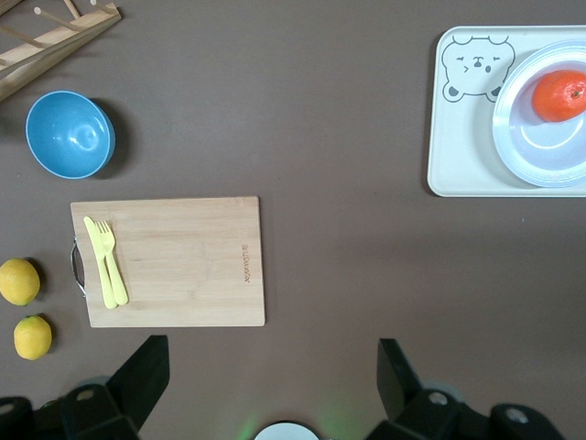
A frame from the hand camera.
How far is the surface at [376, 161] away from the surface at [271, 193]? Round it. 19 cm
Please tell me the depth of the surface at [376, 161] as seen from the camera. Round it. 60 cm
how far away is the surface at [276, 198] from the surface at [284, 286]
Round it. 16 cm
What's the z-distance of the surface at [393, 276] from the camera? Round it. 64 cm
